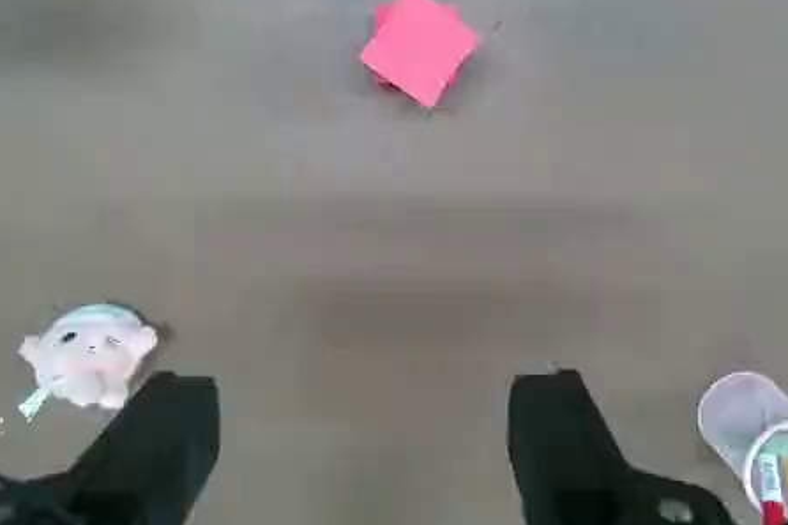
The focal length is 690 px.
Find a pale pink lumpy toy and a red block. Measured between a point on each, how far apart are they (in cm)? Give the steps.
Pale pink lumpy toy: at (89, 352), depth ≈ 55.6 cm
Red block: at (419, 48), depth ≈ 46.2 cm
Gap in the image plane ≈ 35.5 cm
Depth gap = 55.6 − 46.2 = 9.4 cm
Distance = √(gap in the image plane² + depth gap²) = √(35.5² + 9.4²) = 36.7 cm
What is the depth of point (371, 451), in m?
0.627
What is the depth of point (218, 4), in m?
0.572
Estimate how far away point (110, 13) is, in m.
0.571
